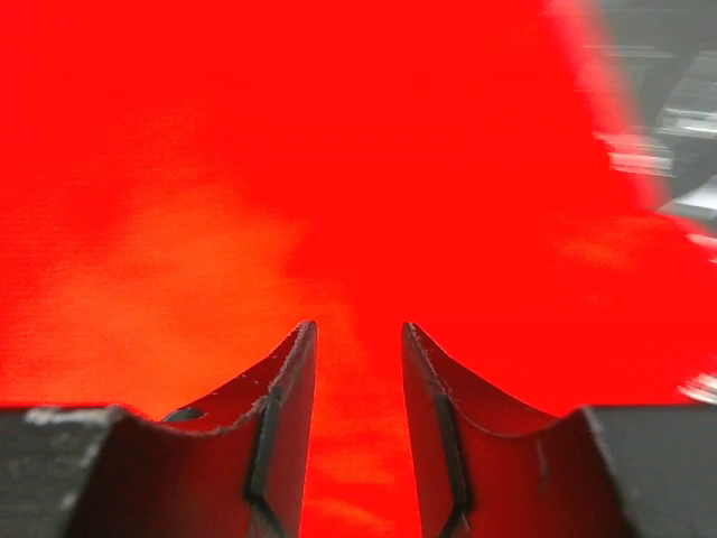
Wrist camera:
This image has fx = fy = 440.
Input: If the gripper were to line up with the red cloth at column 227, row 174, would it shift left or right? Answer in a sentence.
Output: Relative to my fingers, the red cloth at column 227, row 174 is on my left.
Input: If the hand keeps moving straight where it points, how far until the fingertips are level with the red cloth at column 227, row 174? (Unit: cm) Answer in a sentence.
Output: The forward offset of the red cloth at column 227, row 174 from the gripper's fingertips along the gripper's axis is 6.5 centimetres.
